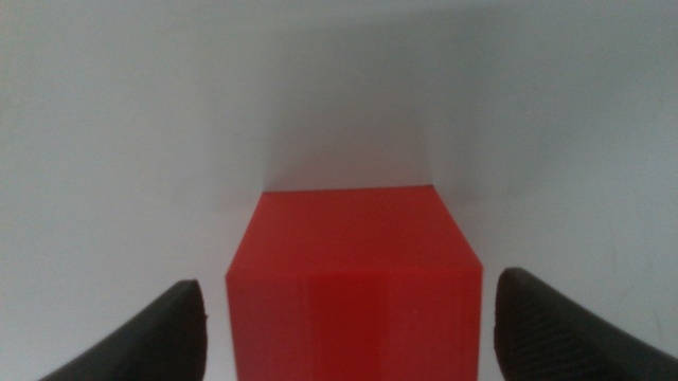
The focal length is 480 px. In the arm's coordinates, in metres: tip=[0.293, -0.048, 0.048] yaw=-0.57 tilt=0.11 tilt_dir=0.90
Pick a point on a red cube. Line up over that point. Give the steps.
Red cube: at (354, 276)
Going straight down, the gripper lands at: (359, 307)
Error right in the image ≈ -0.001 m
Error up in the image ≈ 0.021 m
Image right, in the arm's axes = (cos(yaw), sin(yaw)) = (cos(-0.57), sin(-0.57)) = (0.842, -0.540)
Image up, in the arm's axes = (-sin(yaw), cos(yaw)) = (0.540, 0.842)
Move = error right × image right + error up × image up = -0.001 × (0.842, -0.540) + 0.021 × (0.540, 0.842) = (0.010, 0.018) m
Target = tip + move = (0.293, -0.048) + (0.010, 0.018) = (0.303, -0.030) m
Length of the move = √(0.010² + 0.018²) = 0.021 m
Lined up before the move (within 0.02 m)? 0.021 ≥ 0.02, so no
